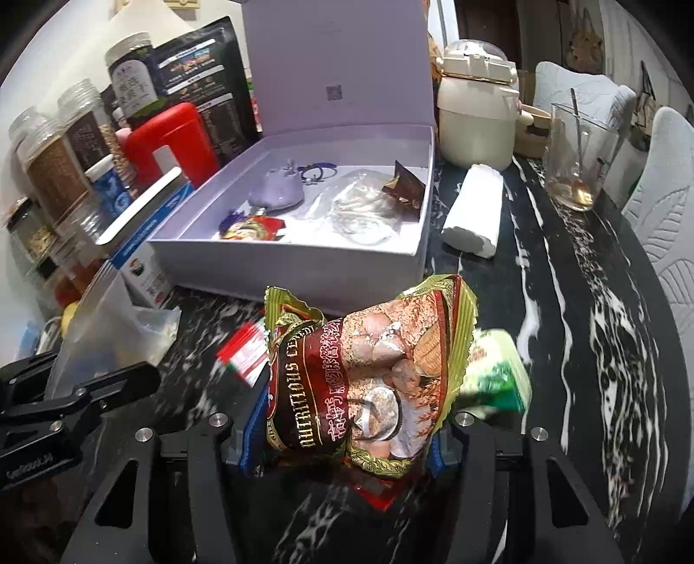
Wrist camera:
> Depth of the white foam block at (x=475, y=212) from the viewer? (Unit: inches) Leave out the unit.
7.4
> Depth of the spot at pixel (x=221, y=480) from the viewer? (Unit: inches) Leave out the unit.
2.1
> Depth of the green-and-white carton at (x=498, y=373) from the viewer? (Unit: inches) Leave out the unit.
4.2
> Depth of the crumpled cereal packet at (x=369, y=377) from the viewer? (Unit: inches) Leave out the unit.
3.2
